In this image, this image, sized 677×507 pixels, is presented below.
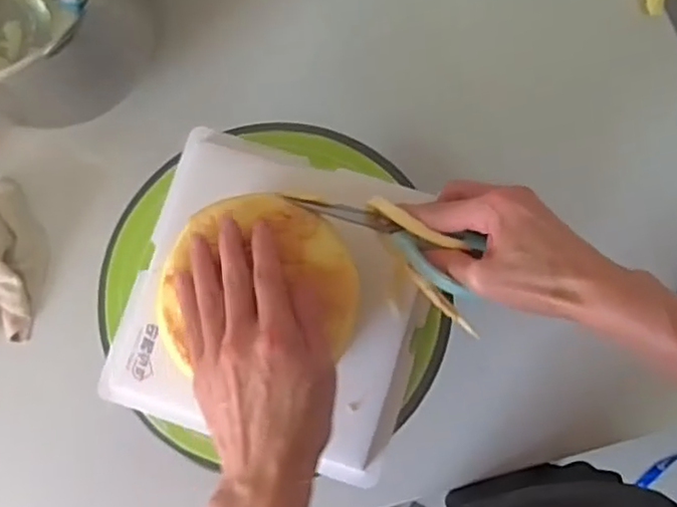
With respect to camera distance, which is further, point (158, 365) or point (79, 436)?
point (79, 436)

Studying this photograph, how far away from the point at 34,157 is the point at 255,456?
1.732ft

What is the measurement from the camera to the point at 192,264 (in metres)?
0.468

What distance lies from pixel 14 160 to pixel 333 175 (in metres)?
0.419

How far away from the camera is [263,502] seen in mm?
391

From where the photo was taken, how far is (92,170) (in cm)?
80.7

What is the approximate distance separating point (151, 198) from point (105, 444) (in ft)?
0.984

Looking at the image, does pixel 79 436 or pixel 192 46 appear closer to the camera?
pixel 79 436

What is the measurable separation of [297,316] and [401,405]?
0.145m

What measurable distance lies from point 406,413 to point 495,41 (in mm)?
477

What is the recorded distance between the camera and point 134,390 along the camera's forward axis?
0.538 metres

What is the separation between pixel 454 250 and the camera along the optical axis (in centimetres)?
45.5

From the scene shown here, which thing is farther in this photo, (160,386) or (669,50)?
(669,50)

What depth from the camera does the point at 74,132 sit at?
0.786 meters

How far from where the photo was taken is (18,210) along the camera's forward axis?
0.702m

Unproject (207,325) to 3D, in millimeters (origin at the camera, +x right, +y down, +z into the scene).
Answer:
(-87, 48, 447)

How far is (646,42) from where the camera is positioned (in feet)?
2.335

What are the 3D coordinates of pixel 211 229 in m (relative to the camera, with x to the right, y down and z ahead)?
(-0.091, -0.018, 0.476)

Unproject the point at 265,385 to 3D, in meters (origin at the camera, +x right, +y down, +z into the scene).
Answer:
(-0.044, 0.080, 0.410)

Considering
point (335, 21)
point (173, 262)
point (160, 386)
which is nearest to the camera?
point (173, 262)

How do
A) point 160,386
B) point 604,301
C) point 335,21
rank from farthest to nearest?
point 335,21, point 160,386, point 604,301

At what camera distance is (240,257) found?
1.497ft

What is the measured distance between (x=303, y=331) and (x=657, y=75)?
1.729ft
